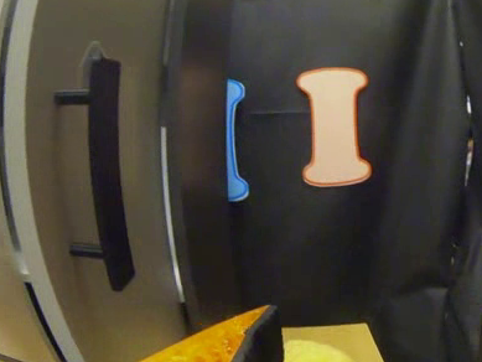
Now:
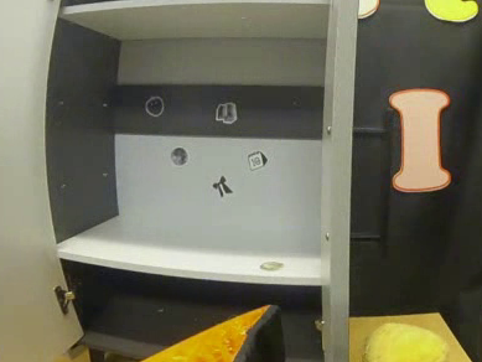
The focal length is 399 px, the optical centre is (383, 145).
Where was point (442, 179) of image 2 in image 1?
[361, 170]
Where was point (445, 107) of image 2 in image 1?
[362, 87]
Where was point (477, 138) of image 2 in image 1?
[404, 123]
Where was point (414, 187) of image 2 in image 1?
[328, 181]
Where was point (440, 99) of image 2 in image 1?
[356, 79]
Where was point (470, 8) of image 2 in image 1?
out of view
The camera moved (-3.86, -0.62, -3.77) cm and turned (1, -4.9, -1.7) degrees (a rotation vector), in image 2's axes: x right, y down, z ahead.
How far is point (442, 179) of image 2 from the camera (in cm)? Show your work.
Match in image 1: (361, 170)
Lens distortion: small
Corrected for the turn = (361, 170) rotated by (-1, 4.9, 1.7) degrees = (394, 177)
Shift in x = 394 − 442 = -48 px
Pixels from centre = 394 − 383 = 11 px
Depth = (focal length × move right − pixels from centre × move ahead) ÷ shift = (399 × (-3.86) − 11 × (-3.77)) ÷ (-48) = (-1540.14 − (-41.47)) ÷ (-48) = -1498.67 ÷ (-48) = 31.2 cm
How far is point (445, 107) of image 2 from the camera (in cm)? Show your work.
Match in image 1: (362, 87)
Lens distortion: too large to triangulate
Depth ≈ 31.5 cm
